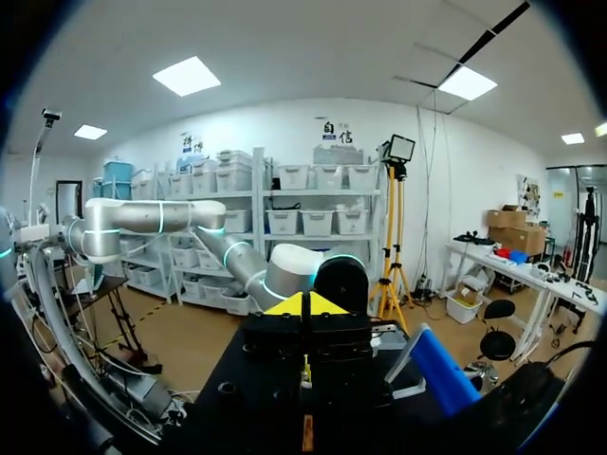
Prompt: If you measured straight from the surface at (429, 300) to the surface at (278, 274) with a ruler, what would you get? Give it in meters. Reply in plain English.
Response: I'd say 2.58 m.

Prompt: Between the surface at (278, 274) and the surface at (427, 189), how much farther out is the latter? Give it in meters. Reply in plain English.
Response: By about 1.89 m.

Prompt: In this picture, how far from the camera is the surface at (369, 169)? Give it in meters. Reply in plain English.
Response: Its depth is about 1.76 m.

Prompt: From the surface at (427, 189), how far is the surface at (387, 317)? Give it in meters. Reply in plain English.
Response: roughly 1.68 m

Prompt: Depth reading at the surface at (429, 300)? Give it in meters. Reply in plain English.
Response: Close to 2.13 m.

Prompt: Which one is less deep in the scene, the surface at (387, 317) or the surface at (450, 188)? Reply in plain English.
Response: That's the surface at (387, 317).

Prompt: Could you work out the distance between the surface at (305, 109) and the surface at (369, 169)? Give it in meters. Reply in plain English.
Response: Around 1.22 m, point to point.

